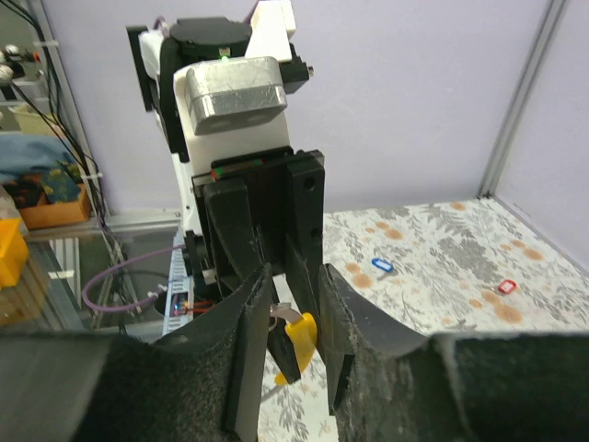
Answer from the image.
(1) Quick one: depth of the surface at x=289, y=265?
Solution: 0.24 metres
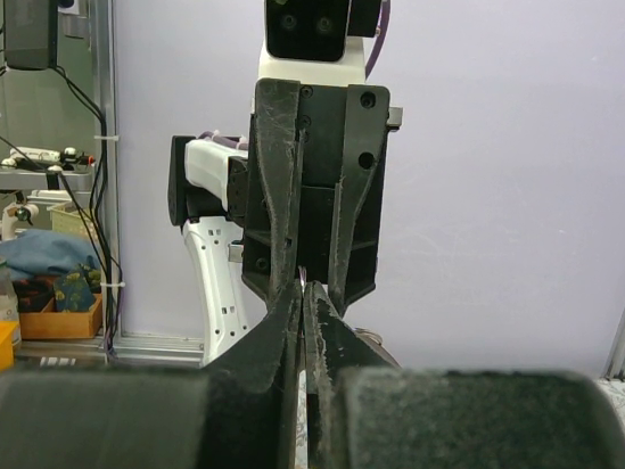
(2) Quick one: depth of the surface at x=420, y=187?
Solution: 0.80 metres
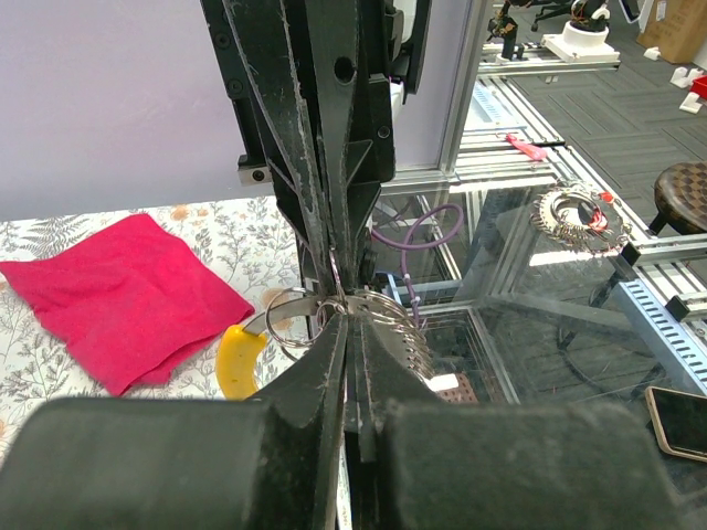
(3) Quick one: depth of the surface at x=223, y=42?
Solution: 0.17 metres
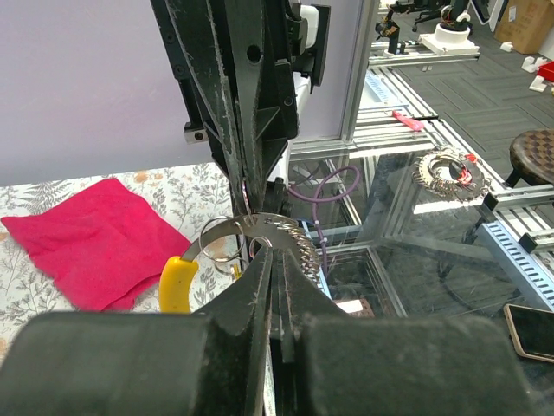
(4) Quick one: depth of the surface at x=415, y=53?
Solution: 1.20 metres
